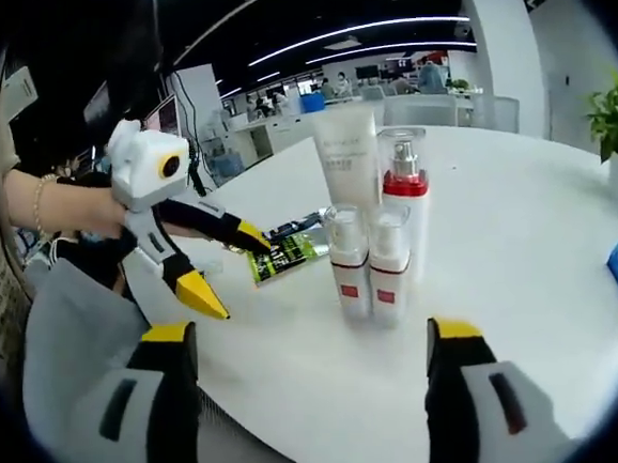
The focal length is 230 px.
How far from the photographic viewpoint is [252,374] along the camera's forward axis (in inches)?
7.26

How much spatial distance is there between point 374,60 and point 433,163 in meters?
5.493

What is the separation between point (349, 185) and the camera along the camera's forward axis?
0.194 metres

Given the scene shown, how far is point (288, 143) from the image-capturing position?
2.868 metres

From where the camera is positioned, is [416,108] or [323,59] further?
[323,59]

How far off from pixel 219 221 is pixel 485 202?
0.422 m

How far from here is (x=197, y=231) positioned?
224 millimetres

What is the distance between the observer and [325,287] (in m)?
0.264

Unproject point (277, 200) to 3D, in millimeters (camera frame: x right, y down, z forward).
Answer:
(-73, -71, 512)

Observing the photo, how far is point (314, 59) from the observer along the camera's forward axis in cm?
440.0

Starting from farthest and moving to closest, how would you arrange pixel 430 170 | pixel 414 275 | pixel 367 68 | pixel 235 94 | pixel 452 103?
pixel 235 94 → pixel 367 68 → pixel 452 103 → pixel 430 170 → pixel 414 275

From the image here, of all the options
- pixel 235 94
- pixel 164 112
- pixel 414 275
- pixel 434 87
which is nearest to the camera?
pixel 414 275

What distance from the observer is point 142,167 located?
0.146m

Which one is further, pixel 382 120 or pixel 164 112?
pixel 382 120

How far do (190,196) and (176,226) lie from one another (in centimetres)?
3.7

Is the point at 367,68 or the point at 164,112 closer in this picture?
the point at 164,112

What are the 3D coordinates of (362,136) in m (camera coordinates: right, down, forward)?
(0.043, -0.076, 0.166)

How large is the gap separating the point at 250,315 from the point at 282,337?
0.055 m

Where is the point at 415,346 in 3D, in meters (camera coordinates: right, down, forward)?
(0.097, 0.107, 0.170)

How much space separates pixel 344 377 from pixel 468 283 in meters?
0.168

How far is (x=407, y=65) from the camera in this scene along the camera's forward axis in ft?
10.913

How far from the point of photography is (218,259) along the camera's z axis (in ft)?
1.212

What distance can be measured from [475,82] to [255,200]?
5373mm
